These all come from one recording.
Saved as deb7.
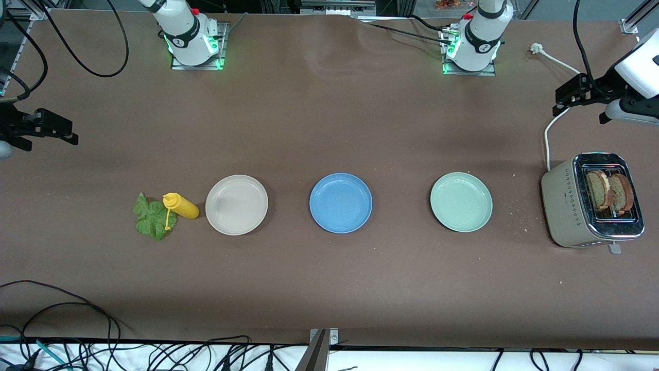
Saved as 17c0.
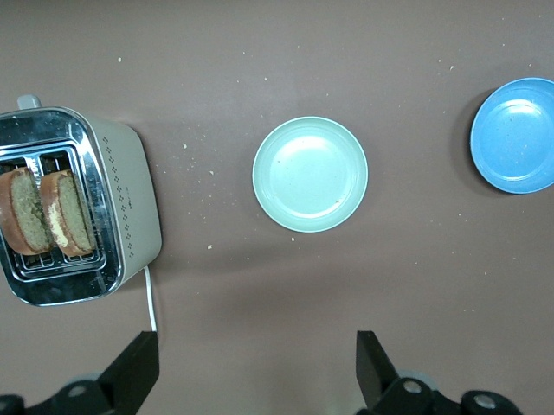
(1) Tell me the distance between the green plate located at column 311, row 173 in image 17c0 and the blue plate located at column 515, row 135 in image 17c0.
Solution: About 14.5 inches.
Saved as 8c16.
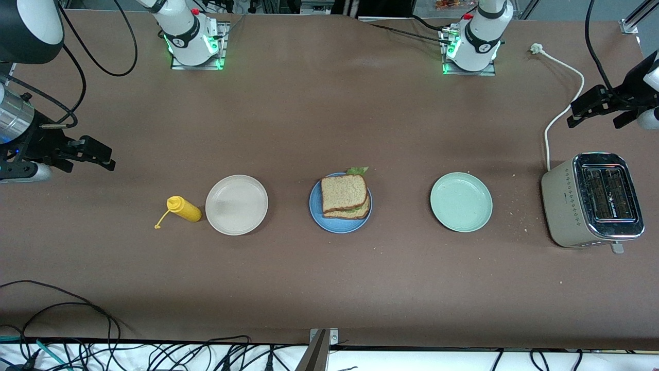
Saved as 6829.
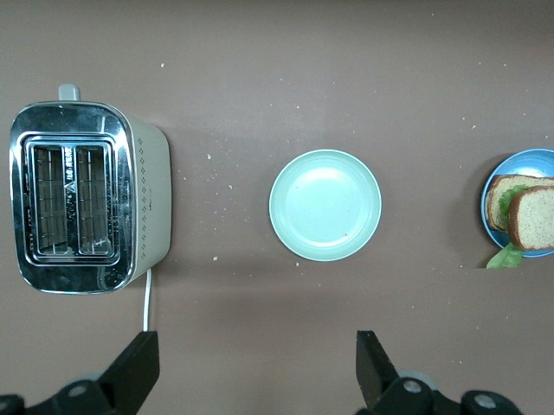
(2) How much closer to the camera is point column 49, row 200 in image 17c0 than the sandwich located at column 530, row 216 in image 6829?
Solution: 7.2 inches.
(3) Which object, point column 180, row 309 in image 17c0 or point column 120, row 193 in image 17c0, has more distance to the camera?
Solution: Point column 180, row 309 in image 17c0.
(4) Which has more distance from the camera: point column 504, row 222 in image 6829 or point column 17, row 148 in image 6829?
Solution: Point column 504, row 222 in image 6829.
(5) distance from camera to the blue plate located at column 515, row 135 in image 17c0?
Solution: About 23.2 inches.
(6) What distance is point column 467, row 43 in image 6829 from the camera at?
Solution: About 23.4 inches.
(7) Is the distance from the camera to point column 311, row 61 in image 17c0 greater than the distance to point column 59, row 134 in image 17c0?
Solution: Yes.
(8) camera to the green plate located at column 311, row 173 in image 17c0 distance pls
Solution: About 23.3 inches.
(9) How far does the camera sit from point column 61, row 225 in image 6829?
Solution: About 17.8 inches.
